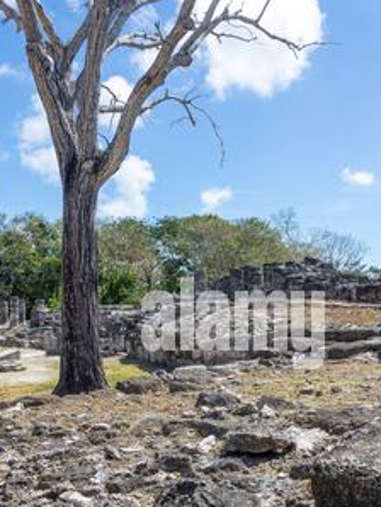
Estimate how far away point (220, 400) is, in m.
4.996
